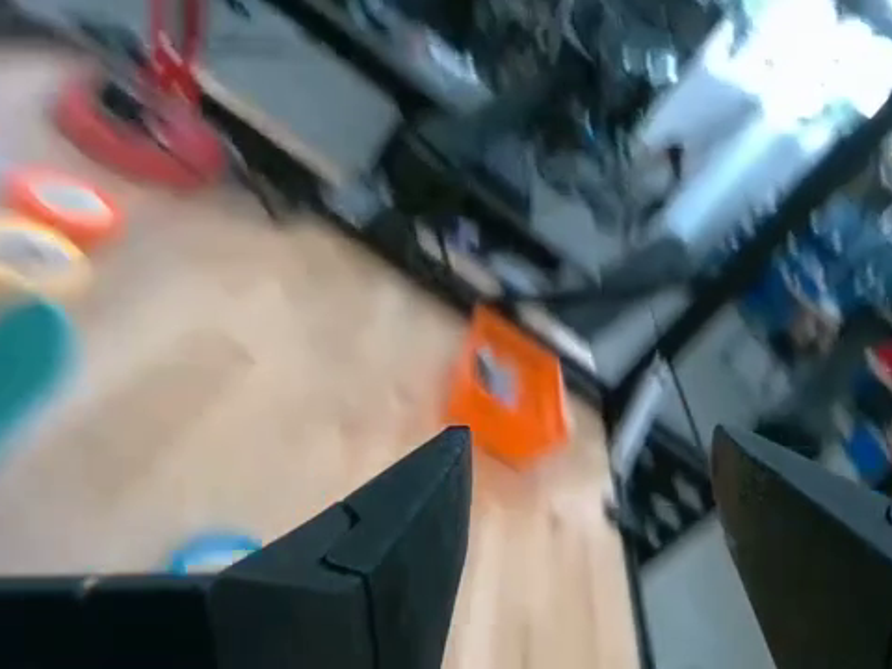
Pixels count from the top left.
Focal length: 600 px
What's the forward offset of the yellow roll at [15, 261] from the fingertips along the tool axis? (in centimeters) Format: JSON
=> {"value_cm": 25.1}
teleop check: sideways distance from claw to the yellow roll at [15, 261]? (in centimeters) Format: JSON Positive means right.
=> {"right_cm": -32.0}
